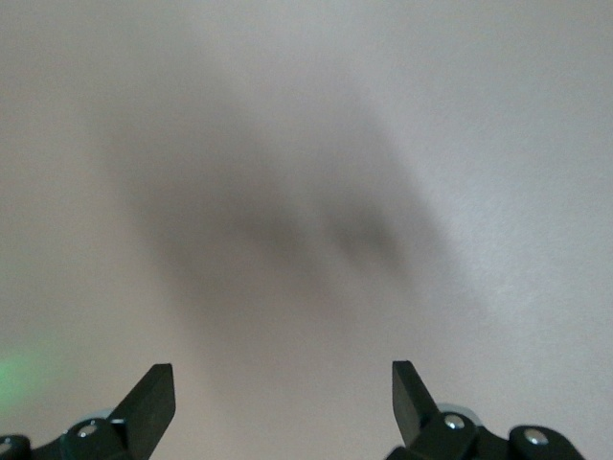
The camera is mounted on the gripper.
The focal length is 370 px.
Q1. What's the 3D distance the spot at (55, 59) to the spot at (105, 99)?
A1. 7.8 cm

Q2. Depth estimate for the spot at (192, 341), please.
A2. 36.2 cm

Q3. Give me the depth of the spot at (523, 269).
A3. 27.9 cm

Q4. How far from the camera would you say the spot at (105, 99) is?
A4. 38.0 cm

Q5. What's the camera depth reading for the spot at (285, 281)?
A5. 33.2 cm

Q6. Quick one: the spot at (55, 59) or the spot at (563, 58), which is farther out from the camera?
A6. the spot at (55, 59)

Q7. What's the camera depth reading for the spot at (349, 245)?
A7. 31.5 cm

